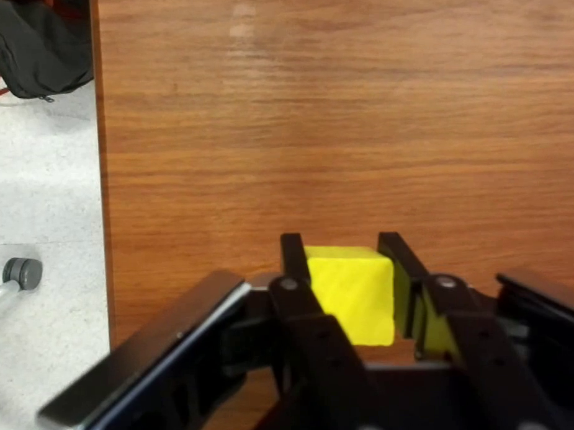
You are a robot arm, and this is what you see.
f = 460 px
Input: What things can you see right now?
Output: I can see a yellow block, a brown wood-grained surface, a pale speckled floor, part of a dark fabric item and a grey cylindrical object.
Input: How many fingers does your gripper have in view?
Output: Two black fingers of my gripper are in view.
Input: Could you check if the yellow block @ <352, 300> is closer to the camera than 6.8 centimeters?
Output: nope
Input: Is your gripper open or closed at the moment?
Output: It is closed on a yellow block, which keeps the fingers apart.
